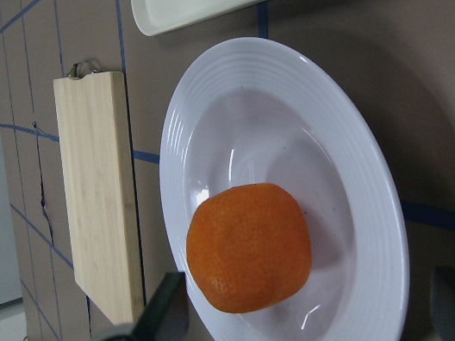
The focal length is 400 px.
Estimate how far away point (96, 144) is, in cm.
48.7
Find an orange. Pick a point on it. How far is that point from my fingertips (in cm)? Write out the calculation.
Where the fingertips would meet: at (307, 281), depth ≈ 16.0 cm
Orange: at (251, 246), depth ≈ 20.5 cm
Ahead = object depth - fingertip depth = 20.5 - 16.0 = 4.5 cm
Right of the fingertips ≈ -2.6 cm
Down from the fingertips ≈ -0.1 cm
Distance = sqrt(ahead^2 + right^2 + down^2) = sqrt(4.5^2 + (-2.6)^2 + (-0.1)^2) = 5.2 cm
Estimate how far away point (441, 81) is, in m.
0.179
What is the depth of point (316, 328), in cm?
23.2
